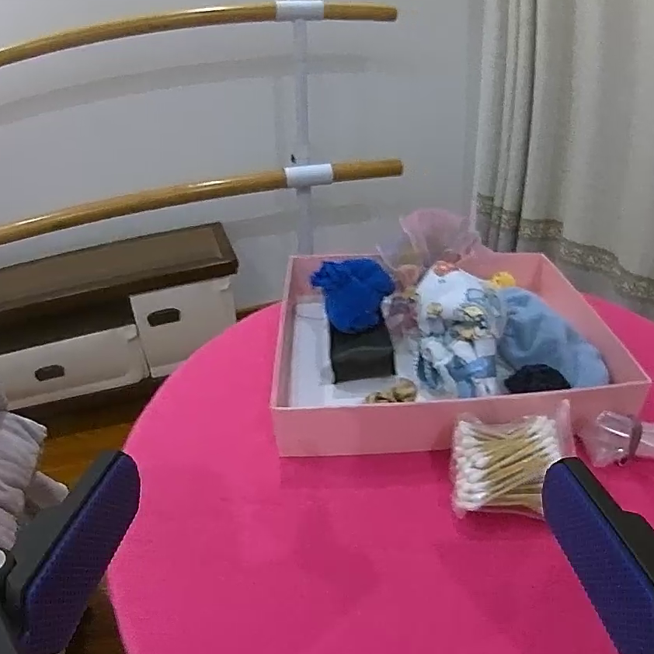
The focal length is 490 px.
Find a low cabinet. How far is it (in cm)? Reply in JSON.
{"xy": [79, 312], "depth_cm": 134.0}
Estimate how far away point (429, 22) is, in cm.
158.2
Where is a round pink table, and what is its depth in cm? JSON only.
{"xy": [376, 592], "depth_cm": 26.5}
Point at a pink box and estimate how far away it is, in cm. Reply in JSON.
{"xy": [359, 426], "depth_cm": 35.2}
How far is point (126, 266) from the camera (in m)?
1.389
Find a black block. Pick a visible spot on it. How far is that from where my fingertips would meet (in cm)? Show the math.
Where the fingertips would meet: at (337, 444), depth ≈ 13.1 cm
Black block: at (365, 360), depth ≈ 42.6 cm
Ahead = object depth − fingertip depth = 42.6 − 13.1 = 29.5 cm
Right of the fingertips ≈ 2.3 cm
Down from the fingertips ≈ 0.4 cm
Total distance = √(ahead² + right² + down²) = √(29.5² + 2.3² + 0.4²) = 29.6 cm
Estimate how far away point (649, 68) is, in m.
0.993
